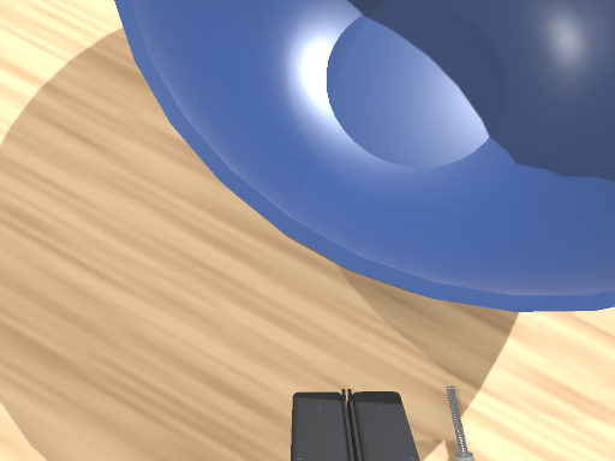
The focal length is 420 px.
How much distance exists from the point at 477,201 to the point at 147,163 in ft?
0.393

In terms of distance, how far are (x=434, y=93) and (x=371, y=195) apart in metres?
0.050

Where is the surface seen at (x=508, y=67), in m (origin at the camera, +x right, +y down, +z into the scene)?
(0.078, -0.063, 0.163)

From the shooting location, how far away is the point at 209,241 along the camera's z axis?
5.97 inches

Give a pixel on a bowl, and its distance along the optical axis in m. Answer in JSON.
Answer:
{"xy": [407, 133], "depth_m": 0.157}

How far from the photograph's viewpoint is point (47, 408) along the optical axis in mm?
139

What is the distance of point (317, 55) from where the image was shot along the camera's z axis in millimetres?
161

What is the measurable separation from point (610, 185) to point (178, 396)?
153 millimetres

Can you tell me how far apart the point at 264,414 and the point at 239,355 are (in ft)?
0.069

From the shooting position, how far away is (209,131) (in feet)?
0.340

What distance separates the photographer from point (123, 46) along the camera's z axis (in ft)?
0.541

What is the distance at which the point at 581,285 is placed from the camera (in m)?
0.089

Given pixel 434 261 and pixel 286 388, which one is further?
pixel 286 388

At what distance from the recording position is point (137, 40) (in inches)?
3.32

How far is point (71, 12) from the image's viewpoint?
167 mm

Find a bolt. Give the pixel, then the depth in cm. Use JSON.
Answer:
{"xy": [458, 427], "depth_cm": 13.9}

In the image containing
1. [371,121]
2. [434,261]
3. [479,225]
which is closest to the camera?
[434,261]

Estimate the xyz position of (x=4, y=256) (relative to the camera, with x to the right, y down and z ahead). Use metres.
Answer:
(-0.107, 0.009, 0.148)
